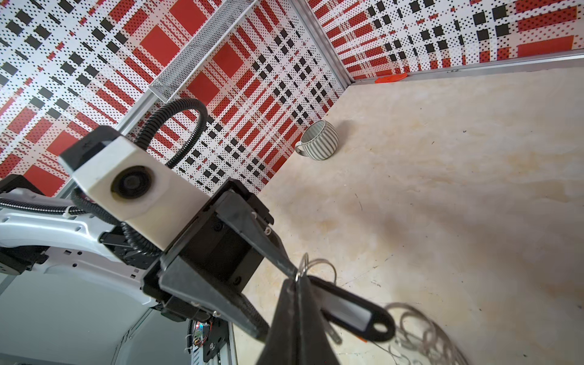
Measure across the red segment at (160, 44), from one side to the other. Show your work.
Real span ≈ 6.6 cm
Edge pixels: (152, 54), (168, 37)
Span in the image = √((168 − 152)² + (54 − 37)²) = 23 px
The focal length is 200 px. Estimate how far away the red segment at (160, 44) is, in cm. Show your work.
Depth = focal length × real span / span in the image = 200 × 6.6 / 23 = 57.4 cm
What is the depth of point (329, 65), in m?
0.766
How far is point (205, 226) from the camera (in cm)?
15.4
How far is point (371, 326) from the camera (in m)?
0.094
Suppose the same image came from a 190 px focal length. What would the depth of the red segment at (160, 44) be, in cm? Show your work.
Depth = focal length × real span / span in the image = 190 × 6.6 / 23 = 54.5 cm
